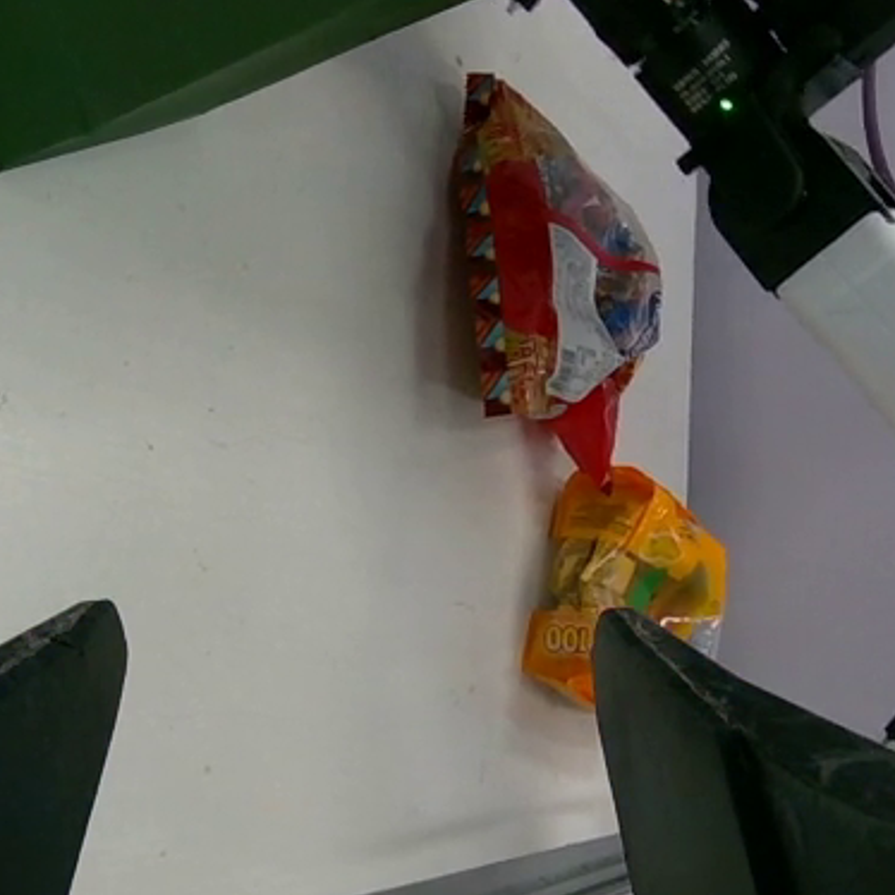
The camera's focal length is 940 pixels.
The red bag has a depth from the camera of 51.6cm.
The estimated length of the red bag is 21.4cm.
